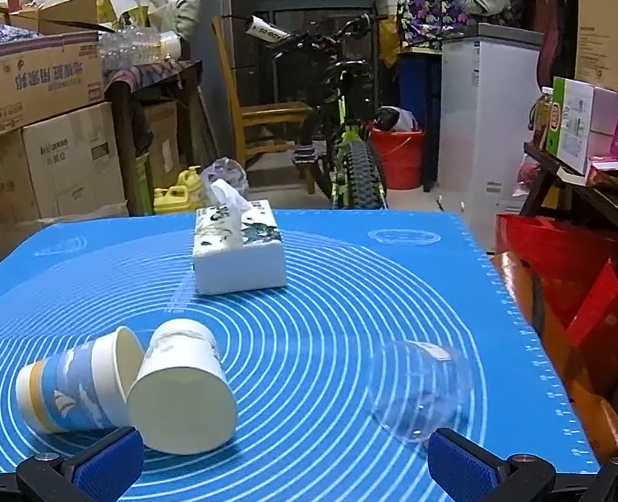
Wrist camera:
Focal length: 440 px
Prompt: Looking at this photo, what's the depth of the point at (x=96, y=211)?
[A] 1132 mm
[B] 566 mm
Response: [A]

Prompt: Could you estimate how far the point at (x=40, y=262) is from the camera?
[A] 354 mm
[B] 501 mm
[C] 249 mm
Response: [B]

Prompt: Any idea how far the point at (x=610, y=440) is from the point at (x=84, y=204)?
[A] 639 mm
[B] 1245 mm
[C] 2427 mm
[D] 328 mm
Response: [B]

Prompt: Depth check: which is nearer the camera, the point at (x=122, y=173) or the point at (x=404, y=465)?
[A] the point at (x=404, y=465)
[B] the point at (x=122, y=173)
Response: [A]

